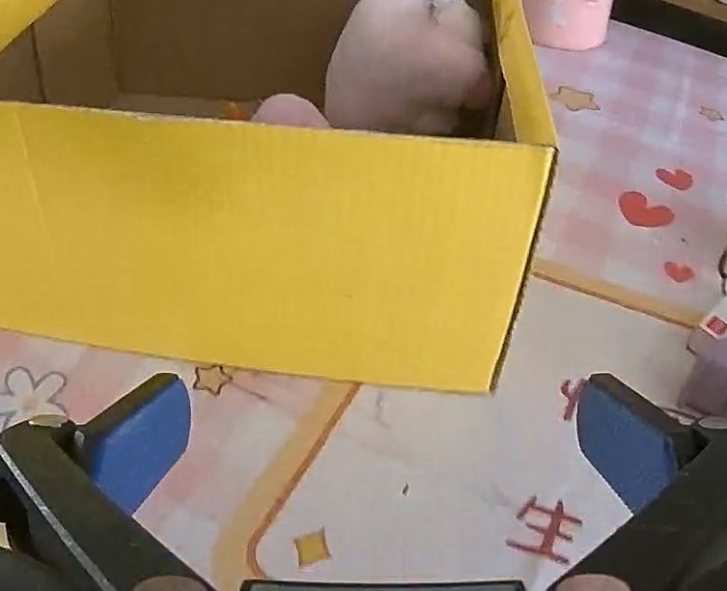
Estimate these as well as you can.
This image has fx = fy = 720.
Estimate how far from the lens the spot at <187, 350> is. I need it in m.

It's roughly 0.285 m from the lens.

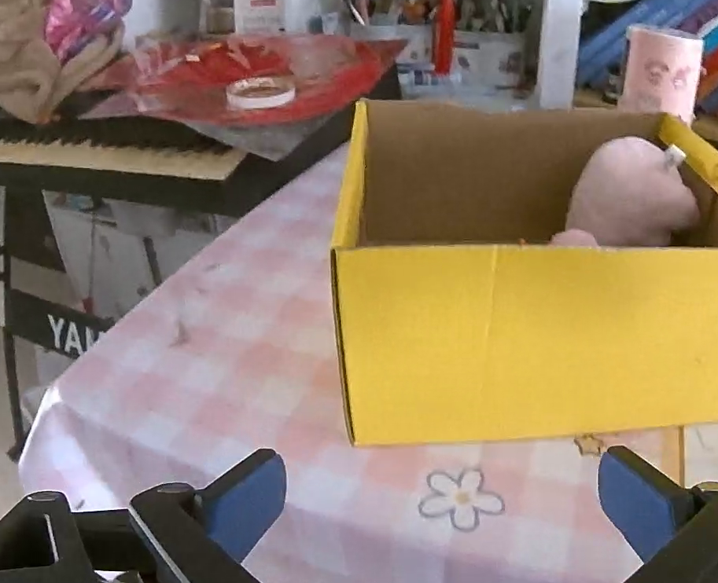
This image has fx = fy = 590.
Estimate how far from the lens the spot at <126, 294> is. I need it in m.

It's roughly 1.306 m from the lens.

